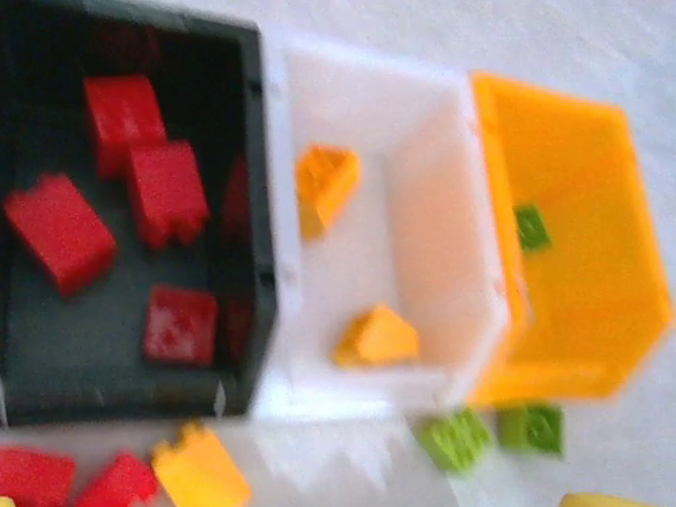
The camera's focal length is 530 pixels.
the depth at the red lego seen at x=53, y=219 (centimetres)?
Roughly 23.8 centimetres from the viewpoint.

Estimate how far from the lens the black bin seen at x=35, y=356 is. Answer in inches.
The camera is 10.0 inches from the black bin seen at x=35, y=356.

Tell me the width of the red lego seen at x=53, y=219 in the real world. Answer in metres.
About 0.033 metres, judging by the image.

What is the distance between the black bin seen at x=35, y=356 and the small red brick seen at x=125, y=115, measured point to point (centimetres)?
Just about 12.3 centimetres.

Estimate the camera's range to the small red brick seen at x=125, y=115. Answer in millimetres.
About 255 millimetres.

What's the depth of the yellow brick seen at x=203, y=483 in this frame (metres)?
I'd estimate 0.239 metres.

